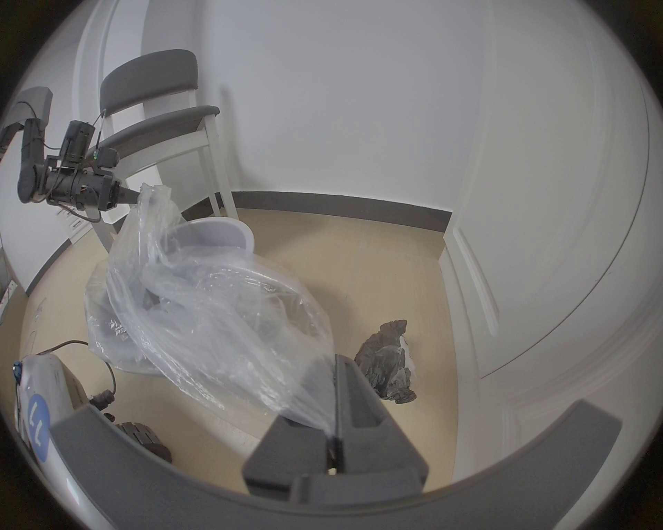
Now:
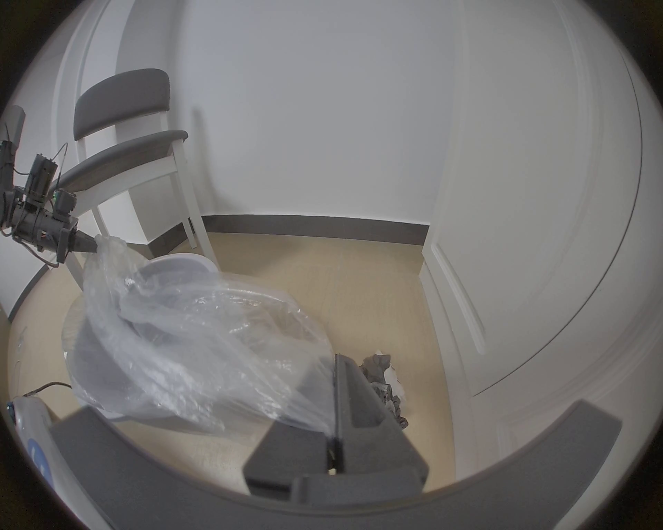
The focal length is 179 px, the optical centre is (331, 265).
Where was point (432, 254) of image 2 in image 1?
[454, 239]
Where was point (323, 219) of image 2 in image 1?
[347, 200]
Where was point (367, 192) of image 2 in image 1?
[392, 175]
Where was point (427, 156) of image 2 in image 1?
[454, 142]
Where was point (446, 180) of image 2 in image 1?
[472, 167]
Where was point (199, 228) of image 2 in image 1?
[228, 202]
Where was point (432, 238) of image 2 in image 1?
[454, 224]
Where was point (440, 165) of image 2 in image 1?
[467, 153]
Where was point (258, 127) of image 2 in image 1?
[286, 106]
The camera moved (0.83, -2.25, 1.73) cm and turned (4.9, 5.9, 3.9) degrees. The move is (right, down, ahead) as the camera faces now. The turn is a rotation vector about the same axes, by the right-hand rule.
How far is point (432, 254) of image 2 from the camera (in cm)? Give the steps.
In image 1: (454, 239)
Lens distortion: too large to triangulate
Depth ≈ 41.3 cm
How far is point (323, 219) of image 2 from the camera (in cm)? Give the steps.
In image 1: (347, 200)
Lens distortion: small
Corrected for the turn = (347, 200) rotated by (-4.9, -5.9, -3.9) degrees = (325, 217)
Disparity in x = 325 − 323 = 2 px, too small to triangulate
Depth ≈ 70.2 cm
